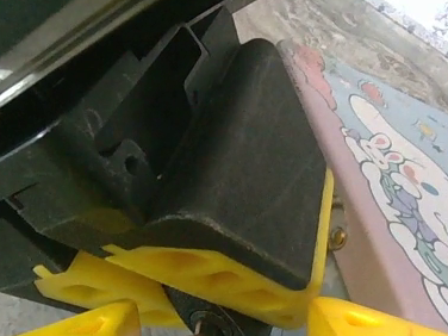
how much do i slide the jaws over and up or down so they're lined up on the tiny dark metal padlock at (221, 331)
Left 0.1 cm / down 0.7 cm
